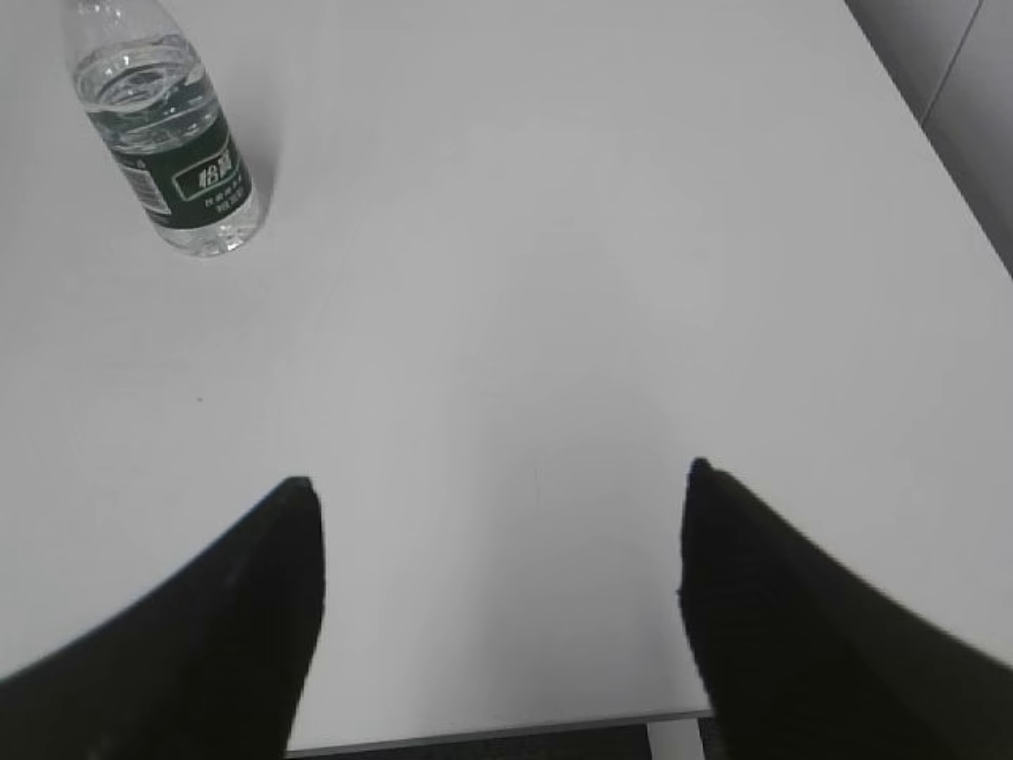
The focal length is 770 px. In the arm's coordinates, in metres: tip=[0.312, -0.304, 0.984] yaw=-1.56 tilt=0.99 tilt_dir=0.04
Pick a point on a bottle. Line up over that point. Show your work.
Bottle: at (146, 94)
Going straight down, the gripper lands at: (517, 715)
Error right in the picture ≈ -0.167 m
Error up in the picture ≈ 0.258 m
Picture right, in the arm's axes = (cos(yaw), sin(yaw)) = (cos(-1.56), sin(-1.56)) = (0.011, -1.000)
Picture up, in the arm's axes = (-sin(yaw), cos(yaw)) = (1.000, 0.011)
Move = error right × picture right + error up × picture up = -0.167 × (0.011, -1.000) + 0.258 × (1.000, 0.011) = (0.256, 0.170) m
New position = tip + move = (0.312, -0.304) + (0.256, 0.170) = (0.568, -0.134) m
Distance to move = √(0.256² + 0.170²) = 0.307 m
Already lined up (within 0.02 m)? 0.307 ≥ 0.02, so no
